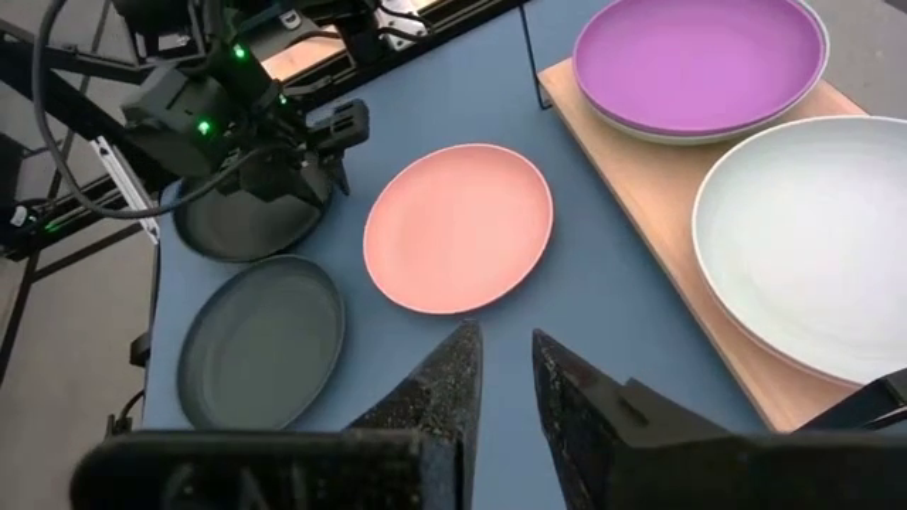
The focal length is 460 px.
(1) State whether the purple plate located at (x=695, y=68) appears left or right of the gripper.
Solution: right
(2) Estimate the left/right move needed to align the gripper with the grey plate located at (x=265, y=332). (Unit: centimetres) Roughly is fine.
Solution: left 21
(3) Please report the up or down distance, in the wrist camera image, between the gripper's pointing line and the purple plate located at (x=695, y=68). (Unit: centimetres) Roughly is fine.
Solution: up 7
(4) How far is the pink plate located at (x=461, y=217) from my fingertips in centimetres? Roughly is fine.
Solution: 37
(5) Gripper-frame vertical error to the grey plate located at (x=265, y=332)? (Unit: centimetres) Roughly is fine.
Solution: down 19
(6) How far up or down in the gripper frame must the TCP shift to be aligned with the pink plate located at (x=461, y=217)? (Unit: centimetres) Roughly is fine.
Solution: down 7
